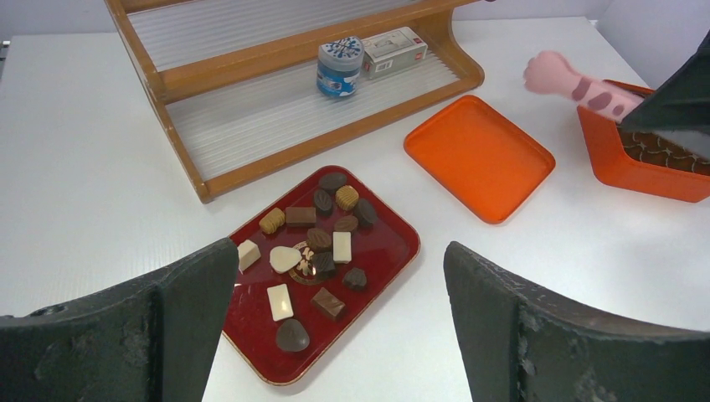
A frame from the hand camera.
To reach the dark red tray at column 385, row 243, the hand has to go right.
The arm's lateral step to align the jaws with the chocolate at column 324, row 301 is 1 in left.
For the fingertips to be even with the dark red tray, the arm must advance 7 in.
Measured at the fingertips, my distance to the blue-capped jar is 16 in.
